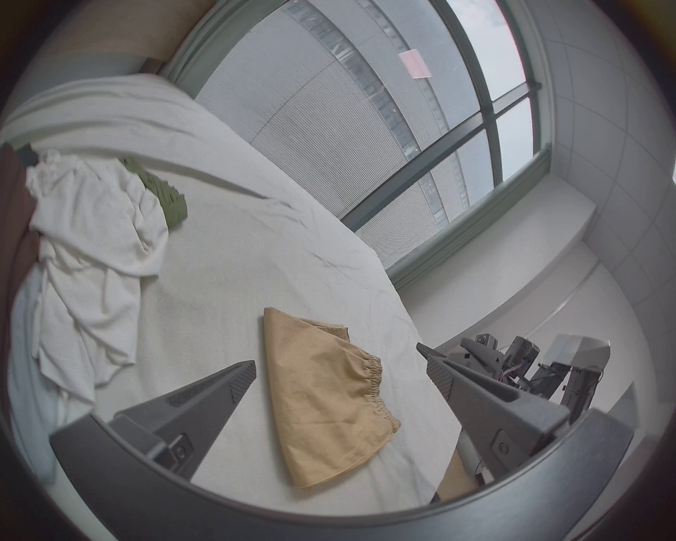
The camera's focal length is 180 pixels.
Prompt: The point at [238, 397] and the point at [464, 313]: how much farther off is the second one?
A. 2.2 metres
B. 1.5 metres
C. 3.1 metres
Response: B

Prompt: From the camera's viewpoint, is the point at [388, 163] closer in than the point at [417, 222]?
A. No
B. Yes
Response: B

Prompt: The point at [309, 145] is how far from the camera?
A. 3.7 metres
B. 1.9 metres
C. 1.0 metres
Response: C

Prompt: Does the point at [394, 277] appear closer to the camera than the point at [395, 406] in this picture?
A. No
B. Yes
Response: A

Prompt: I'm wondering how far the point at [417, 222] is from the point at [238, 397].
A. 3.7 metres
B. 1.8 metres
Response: B

